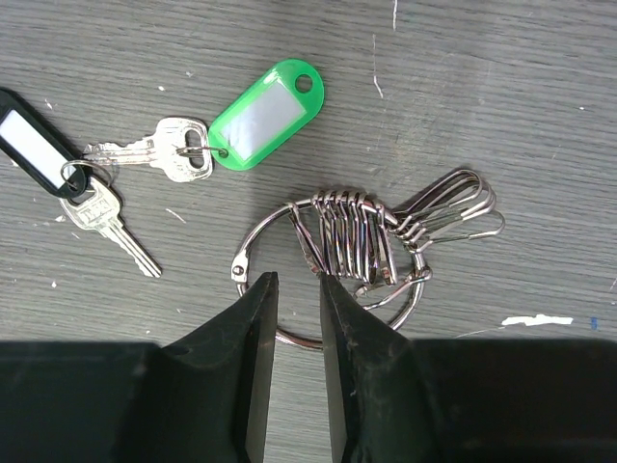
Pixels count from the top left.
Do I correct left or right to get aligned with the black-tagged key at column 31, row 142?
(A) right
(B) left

(B)

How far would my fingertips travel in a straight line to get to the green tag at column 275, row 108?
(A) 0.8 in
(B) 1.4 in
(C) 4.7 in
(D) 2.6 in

(D)

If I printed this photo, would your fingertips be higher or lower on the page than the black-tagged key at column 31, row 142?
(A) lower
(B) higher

(A)

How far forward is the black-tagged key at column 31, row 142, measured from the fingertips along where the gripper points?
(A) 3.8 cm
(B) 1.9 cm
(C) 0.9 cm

(A)

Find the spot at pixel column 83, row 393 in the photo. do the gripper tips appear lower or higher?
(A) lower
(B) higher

(B)

